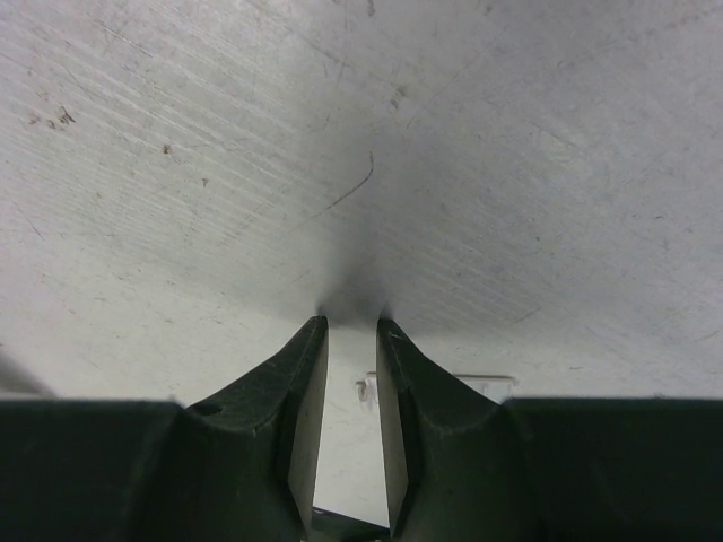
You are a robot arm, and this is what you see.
- Need the camera-distance difference: the point at 97,123 minus the point at 662,18. Reply in plain English.
- By about 30 mm.
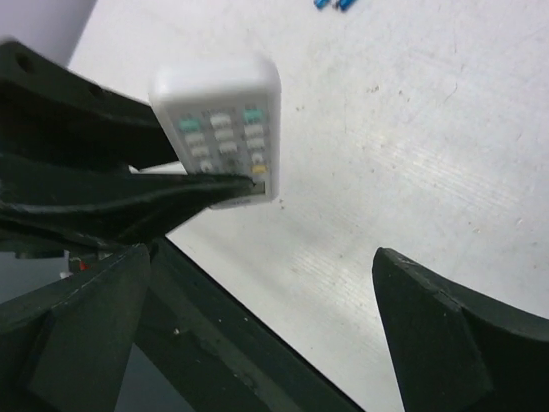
- Need the camera-distance difference: the point at 310,397 minus the point at 437,376. Reply in plain English.
- By about 298 mm.
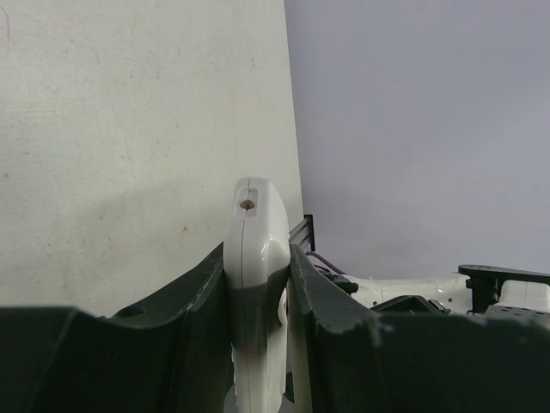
- Need the camera-distance difference: the point at 39,106 minus the point at 193,381. Reply in plain English.
- By about 165 mm.
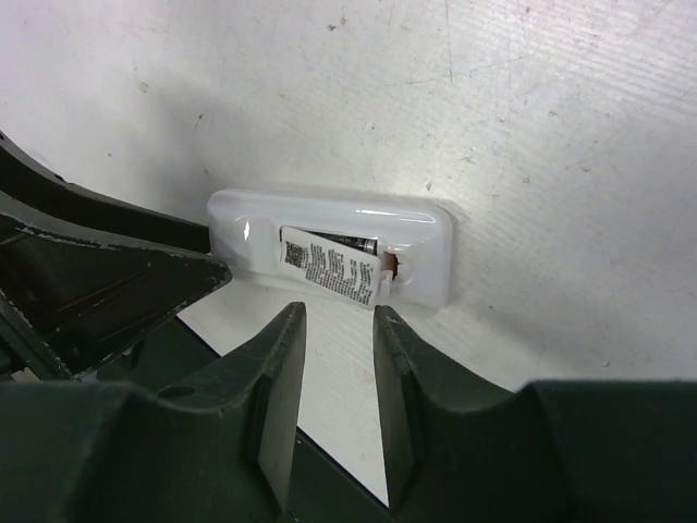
- Need the camera-distance difference: the point at 57,178 minus the point at 407,101. Reply in plain English.
- By about 35 mm.
